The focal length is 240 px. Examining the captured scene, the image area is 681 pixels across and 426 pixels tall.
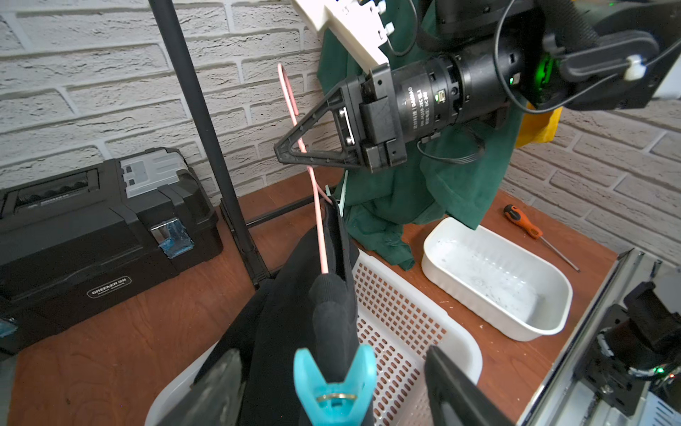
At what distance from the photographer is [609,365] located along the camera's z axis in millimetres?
399

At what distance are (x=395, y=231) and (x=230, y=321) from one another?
38.4cm

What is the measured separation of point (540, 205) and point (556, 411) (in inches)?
21.15

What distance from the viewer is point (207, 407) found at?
0.220 feet

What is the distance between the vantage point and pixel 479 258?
0.548 meters

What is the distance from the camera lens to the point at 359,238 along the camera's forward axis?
0.546 meters

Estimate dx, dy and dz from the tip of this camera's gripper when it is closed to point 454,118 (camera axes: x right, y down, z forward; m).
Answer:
(0.105, -0.134, 0.114)

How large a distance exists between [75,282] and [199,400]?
1.622ft

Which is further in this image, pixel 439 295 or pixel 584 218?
pixel 584 218

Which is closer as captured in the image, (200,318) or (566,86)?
(566,86)

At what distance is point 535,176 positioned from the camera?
693 mm

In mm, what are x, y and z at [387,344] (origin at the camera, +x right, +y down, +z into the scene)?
(93, 206, 423)

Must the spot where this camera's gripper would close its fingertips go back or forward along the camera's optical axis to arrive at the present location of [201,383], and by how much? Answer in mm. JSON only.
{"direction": "back", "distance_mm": 22}

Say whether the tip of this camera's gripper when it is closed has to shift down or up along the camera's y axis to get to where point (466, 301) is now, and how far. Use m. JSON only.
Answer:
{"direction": "down", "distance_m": 0.097}

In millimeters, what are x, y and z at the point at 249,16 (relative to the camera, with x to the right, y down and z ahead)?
(-183, -404, 508)

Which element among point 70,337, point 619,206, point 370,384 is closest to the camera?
point 370,384

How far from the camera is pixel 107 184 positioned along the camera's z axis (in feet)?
1.393

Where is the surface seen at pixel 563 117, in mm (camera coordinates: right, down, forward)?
(577, -243, 603)

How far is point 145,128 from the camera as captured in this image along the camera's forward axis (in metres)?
0.503

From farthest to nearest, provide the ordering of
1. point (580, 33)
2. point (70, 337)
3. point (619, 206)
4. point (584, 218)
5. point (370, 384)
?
point (584, 218), point (619, 206), point (70, 337), point (580, 33), point (370, 384)

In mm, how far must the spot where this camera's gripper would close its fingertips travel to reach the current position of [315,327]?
31

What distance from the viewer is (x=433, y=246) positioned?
552 millimetres

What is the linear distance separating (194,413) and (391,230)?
509mm

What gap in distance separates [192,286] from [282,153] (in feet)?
1.335

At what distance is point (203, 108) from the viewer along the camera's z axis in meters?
0.316

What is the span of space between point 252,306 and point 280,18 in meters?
0.580

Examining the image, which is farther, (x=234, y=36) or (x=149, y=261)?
(x=234, y=36)
